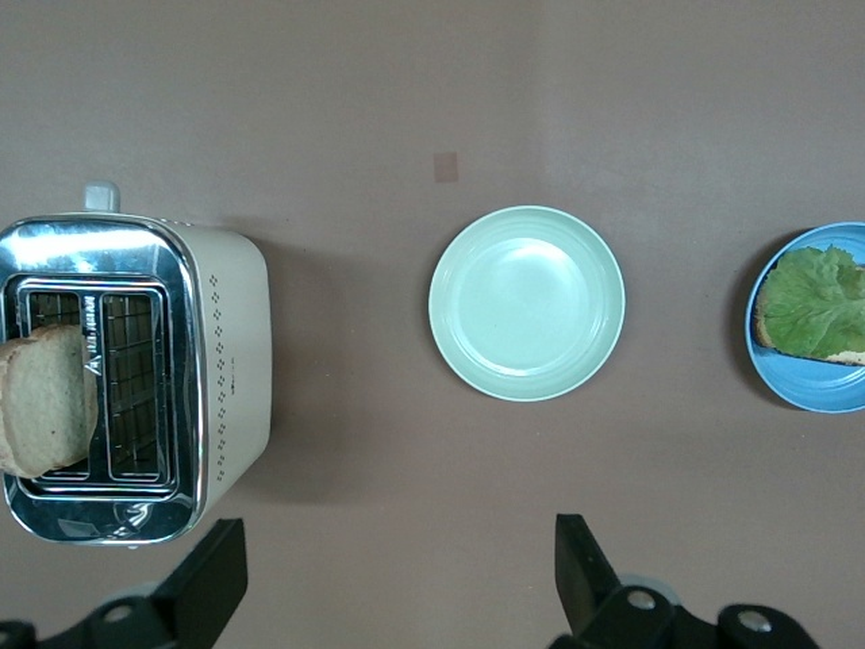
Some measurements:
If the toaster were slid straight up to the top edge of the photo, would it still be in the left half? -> yes
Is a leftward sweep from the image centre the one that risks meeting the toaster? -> yes
